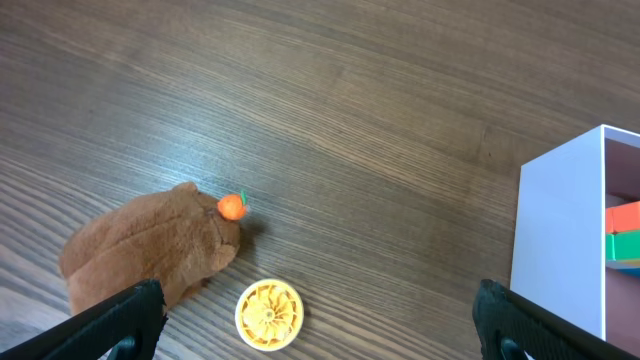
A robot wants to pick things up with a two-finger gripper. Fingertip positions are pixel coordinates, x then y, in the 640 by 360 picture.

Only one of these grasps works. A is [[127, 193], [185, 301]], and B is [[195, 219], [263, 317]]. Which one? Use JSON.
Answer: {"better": "A", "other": "finger_hits_object"}

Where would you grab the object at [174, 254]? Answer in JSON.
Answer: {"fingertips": [[150, 185], [157, 307]]}

